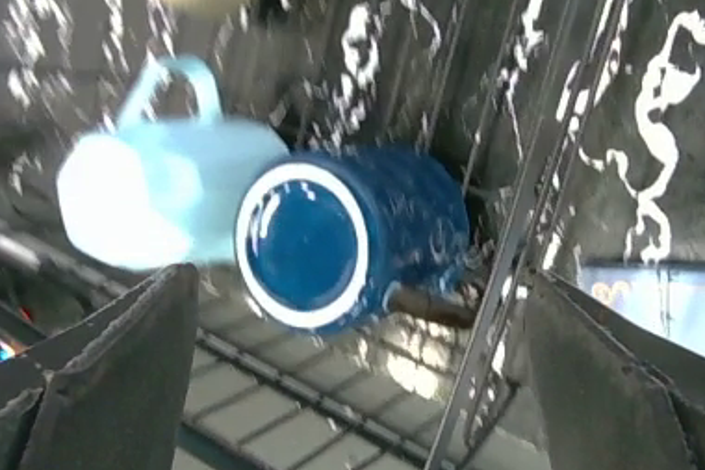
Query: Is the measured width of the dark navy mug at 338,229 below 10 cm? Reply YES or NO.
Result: YES.
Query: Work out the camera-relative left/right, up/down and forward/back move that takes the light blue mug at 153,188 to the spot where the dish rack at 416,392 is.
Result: Right 12.7 cm, down 11.7 cm and forward 8.3 cm.
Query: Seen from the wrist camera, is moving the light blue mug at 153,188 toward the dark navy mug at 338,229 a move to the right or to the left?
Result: Right.
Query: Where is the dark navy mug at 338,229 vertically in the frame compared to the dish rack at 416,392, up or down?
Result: Up.
